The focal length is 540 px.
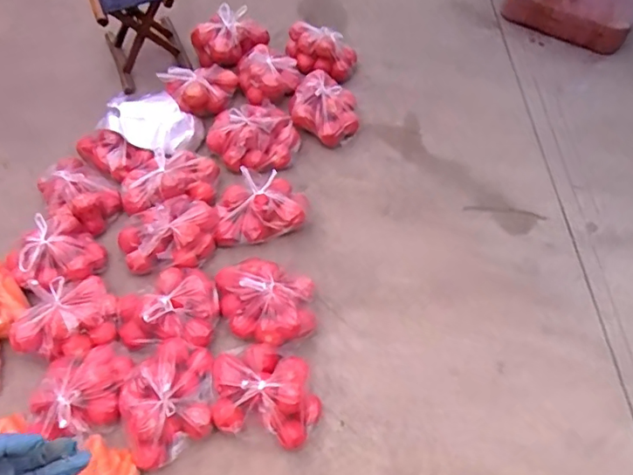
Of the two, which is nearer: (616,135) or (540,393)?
(540,393)

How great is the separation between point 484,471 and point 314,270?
0.741 meters

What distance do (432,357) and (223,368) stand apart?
0.573m

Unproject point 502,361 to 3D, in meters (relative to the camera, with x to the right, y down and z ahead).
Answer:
(0.508, 0.340, 1.489)

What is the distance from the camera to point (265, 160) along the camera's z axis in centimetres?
213.1

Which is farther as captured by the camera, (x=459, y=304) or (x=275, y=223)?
(x=275, y=223)

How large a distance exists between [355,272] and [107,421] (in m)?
0.813

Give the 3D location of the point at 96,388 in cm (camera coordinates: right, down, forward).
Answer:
(-58.0, 39.7, 141.5)

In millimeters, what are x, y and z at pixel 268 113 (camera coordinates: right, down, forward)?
(-202, -523, 2268)

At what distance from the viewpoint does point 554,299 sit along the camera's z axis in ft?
5.199

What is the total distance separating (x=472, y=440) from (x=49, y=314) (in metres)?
1.215

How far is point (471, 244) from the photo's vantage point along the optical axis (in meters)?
1.707

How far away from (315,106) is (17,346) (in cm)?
134.8

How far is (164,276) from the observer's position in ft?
5.968

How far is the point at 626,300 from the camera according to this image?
5.167ft

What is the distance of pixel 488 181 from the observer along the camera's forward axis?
6.047 ft

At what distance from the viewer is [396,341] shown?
154.4 cm

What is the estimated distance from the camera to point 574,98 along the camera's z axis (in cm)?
200.4

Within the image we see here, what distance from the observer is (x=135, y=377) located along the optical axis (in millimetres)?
1396

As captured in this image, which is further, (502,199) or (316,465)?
(502,199)

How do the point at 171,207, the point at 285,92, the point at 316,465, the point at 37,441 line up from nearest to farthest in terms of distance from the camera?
the point at 37,441 → the point at 316,465 → the point at 171,207 → the point at 285,92

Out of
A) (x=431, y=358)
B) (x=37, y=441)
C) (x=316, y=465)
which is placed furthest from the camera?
(x=431, y=358)

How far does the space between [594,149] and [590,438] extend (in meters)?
1.026
